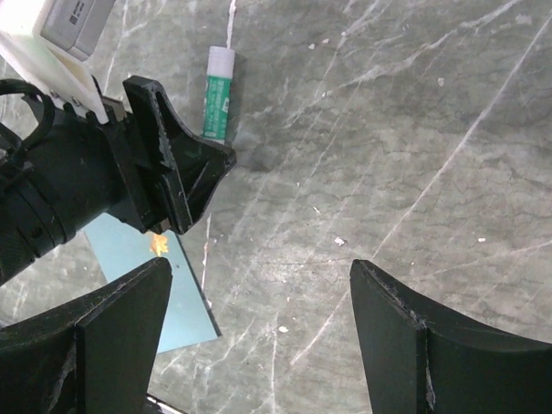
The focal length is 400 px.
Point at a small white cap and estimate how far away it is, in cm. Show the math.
Location: (222, 55)
Opposite edges: (219, 76), (223, 47)
Size in pixels = √((223 - 219)² + (76 - 47)²) = 29 px
True size ≈ 2.2 cm
Depth = focal length × true size / size in pixels = 400 × 2.2 / 29 = 30.3 cm
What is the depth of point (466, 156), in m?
0.259
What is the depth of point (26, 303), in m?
0.486
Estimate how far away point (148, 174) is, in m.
0.238
